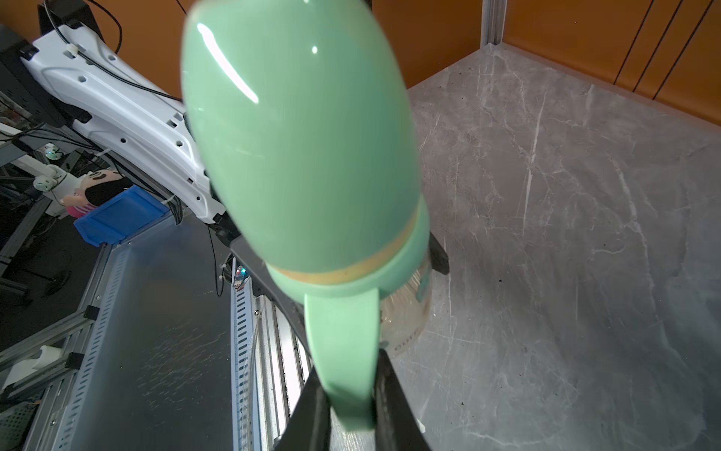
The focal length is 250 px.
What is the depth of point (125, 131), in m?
0.282
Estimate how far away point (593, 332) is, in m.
0.304
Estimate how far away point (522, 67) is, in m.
0.607
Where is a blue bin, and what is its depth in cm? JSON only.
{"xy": [133, 209], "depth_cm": 72.6}
